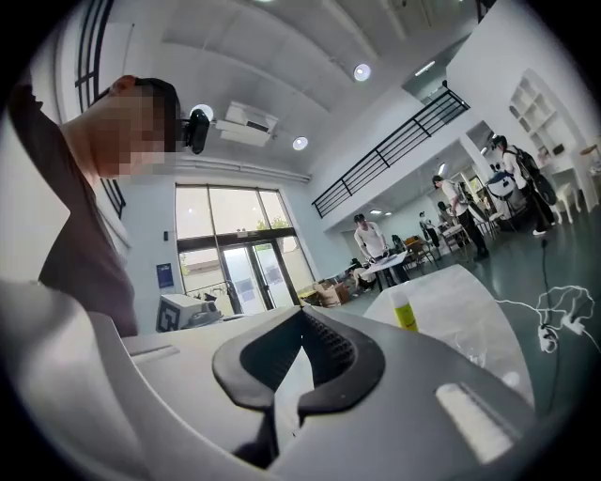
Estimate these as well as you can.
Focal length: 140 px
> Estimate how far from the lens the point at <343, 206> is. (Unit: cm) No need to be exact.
477 cm
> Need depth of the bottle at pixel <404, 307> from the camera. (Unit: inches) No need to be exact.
14 in
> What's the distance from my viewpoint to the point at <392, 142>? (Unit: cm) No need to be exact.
332 cm
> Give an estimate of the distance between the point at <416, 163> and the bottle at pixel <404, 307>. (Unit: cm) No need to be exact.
428 cm
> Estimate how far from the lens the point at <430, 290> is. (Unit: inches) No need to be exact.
25 in
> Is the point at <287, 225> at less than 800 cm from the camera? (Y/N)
Y
